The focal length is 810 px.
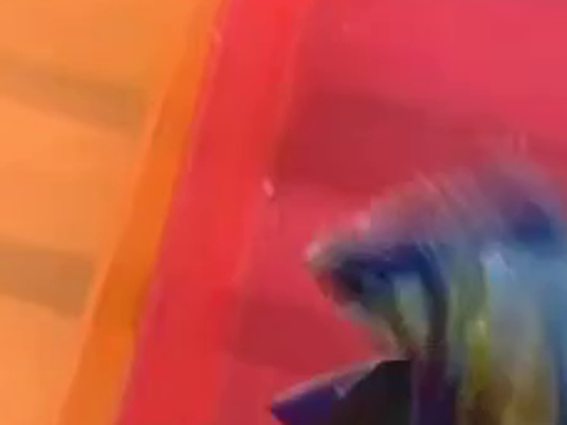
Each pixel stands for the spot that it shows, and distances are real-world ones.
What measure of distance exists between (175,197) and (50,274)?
3.5 centimetres

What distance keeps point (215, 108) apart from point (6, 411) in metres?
0.09

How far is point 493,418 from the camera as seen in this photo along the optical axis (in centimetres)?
10.6

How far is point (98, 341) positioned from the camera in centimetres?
20.5

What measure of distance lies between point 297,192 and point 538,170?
6.5 cm

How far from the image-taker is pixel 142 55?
217mm

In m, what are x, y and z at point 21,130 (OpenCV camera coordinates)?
(-0.063, -0.020, 0.213)

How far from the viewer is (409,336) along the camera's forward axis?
11.2cm

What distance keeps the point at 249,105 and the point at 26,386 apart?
87 mm

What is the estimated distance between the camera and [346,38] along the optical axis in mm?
218

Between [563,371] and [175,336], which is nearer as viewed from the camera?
[563,371]

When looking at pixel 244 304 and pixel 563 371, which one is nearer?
pixel 563 371

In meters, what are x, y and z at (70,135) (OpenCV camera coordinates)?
(-0.051, -0.019, 0.213)

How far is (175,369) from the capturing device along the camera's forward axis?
20.2cm

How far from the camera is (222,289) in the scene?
0.21m

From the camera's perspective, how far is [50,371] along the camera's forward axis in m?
0.20
